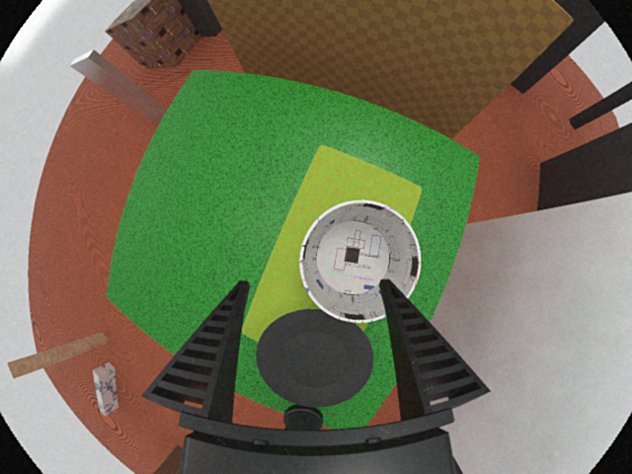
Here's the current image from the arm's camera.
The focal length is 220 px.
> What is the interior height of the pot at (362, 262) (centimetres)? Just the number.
12
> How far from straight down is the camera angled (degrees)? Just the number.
4
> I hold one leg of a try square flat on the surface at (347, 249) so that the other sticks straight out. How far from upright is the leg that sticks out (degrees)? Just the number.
0
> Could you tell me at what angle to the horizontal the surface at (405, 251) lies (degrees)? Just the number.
85
